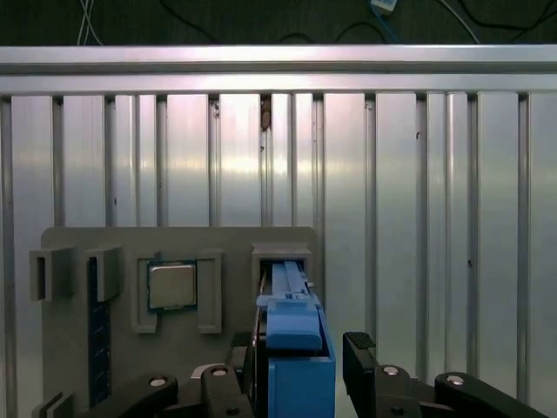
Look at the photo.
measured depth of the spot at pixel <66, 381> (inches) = 10.1
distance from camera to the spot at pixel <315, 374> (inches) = 4.1
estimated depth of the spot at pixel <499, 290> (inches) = 10.5
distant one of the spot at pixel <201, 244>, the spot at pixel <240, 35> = spot at pixel <240, 35>
